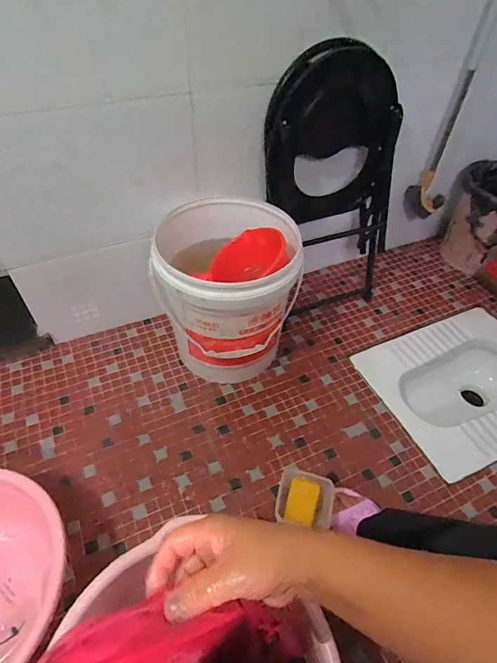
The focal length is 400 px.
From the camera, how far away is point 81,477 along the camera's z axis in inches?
33.08

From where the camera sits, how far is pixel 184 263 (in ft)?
3.439

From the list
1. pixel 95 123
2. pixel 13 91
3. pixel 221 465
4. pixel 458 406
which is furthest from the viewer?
pixel 458 406

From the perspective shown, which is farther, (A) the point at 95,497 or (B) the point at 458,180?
(B) the point at 458,180

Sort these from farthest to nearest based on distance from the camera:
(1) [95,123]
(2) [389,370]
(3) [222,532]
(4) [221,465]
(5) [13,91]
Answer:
(2) [389,370]
(4) [221,465]
(1) [95,123]
(5) [13,91]
(3) [222,532]

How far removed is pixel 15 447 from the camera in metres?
0.863

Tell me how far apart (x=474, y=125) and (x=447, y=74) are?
1.708 ft

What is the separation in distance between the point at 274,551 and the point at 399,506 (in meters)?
0.595

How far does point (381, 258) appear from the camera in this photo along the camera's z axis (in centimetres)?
130.7

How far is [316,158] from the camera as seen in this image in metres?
0.907

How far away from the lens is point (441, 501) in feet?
2.648

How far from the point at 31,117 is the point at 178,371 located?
2.013 feet

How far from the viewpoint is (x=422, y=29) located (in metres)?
0.836

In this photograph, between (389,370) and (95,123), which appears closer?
(95,123)

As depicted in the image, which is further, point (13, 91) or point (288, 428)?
point (288, 428)

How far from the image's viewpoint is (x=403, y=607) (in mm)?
285

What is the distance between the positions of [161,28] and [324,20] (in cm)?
31.5

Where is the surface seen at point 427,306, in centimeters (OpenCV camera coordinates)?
(54.1, -7.6, 120.2)

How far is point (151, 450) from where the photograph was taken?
87.1 centimetres

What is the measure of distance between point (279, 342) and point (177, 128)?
560 mm

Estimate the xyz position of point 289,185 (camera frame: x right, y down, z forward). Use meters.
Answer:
(0.094, -0.335, 0.909)

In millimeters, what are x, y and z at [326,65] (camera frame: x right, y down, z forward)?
(153, -518, 774)

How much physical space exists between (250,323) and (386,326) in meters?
0.507
